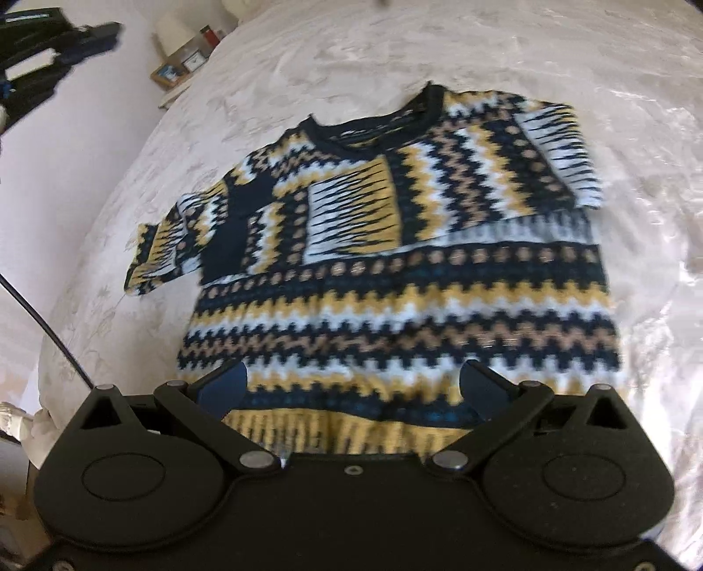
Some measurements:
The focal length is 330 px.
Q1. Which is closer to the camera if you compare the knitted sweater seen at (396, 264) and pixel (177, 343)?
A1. The knitted sweater seen at (396, 264)

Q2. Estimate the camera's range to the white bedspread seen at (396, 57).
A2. 404mm

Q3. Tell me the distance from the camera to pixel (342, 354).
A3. 237mm

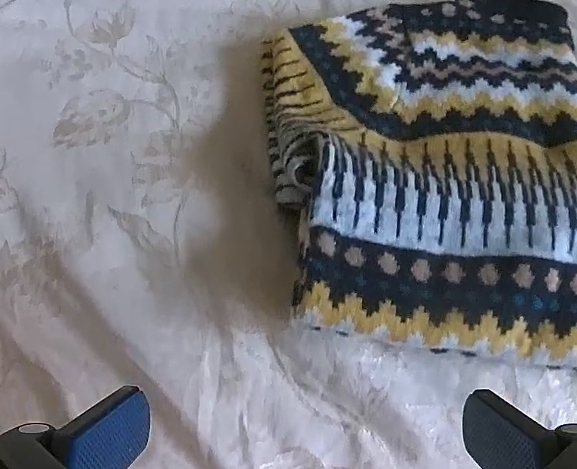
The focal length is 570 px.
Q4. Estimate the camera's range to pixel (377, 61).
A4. 335mm

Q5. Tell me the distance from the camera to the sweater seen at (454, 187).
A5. 279mm

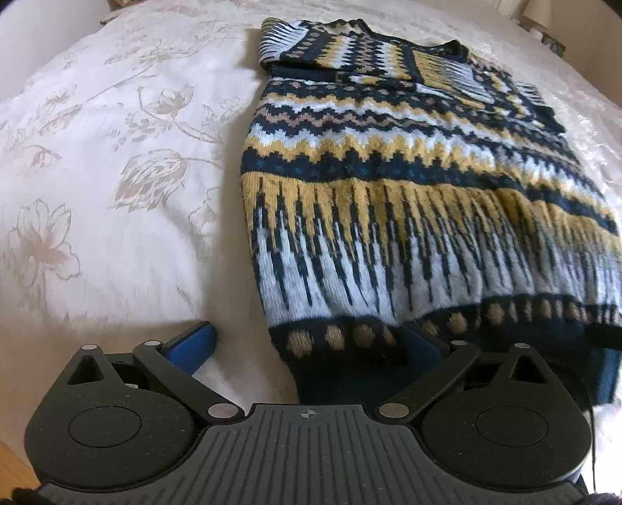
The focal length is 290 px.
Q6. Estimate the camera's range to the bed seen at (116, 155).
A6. 175mm

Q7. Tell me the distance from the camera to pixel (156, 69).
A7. 242mm

